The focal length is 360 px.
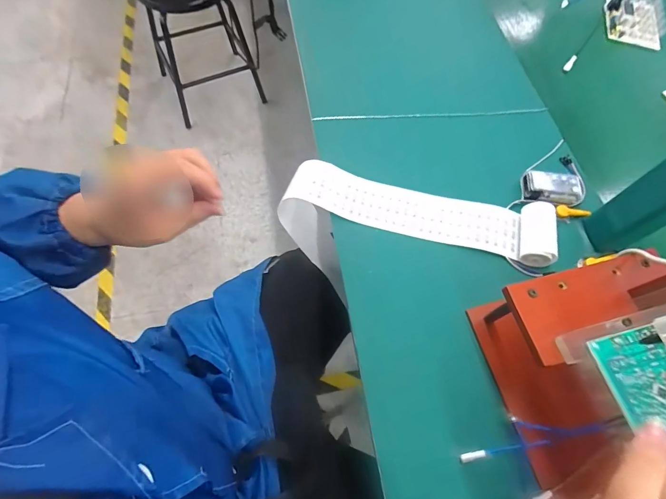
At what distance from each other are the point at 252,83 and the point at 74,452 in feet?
4.939

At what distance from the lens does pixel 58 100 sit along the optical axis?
147.4cm

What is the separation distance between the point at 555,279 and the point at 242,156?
128.5 cm

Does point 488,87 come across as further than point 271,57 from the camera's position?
No

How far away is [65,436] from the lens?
180mm

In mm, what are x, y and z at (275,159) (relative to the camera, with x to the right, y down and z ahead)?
(-224, -348, 1413)

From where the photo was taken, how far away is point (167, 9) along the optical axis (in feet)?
3.490

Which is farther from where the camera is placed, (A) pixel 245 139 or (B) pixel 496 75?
(A) pixel 245 139

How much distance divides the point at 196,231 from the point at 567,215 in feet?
3.679

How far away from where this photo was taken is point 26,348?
227mm

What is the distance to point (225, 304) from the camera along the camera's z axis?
507mm

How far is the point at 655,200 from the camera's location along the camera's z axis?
0.362 metres

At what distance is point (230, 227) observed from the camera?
1290 millimetres

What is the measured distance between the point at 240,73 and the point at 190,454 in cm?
140.8

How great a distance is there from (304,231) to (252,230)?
0.810 meters

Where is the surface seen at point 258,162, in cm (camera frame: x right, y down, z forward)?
(-29.0, -33.8, 141.1)

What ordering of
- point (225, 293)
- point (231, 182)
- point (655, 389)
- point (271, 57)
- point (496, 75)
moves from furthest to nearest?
point (271, 57)
point (231, 182)
point (496, 75)
point (225, 293)
point (655, 389)

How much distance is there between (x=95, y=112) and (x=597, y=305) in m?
1.659

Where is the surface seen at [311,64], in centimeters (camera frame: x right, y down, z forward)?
(-6.7, -58.7, 115.3)

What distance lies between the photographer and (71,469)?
17.6cm

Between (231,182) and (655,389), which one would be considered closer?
(655,389)

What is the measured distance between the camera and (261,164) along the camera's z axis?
1414 mm

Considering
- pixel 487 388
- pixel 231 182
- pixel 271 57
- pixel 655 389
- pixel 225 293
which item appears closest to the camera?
pixel 655 389
